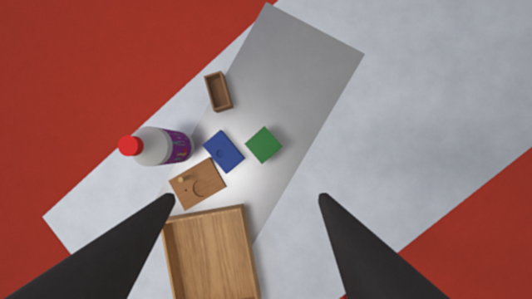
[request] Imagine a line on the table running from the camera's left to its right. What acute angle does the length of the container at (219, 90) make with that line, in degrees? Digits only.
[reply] 74
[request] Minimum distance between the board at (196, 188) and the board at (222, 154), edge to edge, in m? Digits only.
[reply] 0.006
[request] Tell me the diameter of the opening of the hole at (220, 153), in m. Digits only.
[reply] 0.017
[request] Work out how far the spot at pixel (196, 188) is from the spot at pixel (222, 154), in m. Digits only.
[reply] 0.093
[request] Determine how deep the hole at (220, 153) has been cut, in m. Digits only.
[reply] 0.007
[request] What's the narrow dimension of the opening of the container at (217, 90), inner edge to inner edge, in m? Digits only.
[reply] 0.029
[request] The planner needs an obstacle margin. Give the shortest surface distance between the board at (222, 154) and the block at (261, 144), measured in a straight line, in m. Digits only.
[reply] 0.023
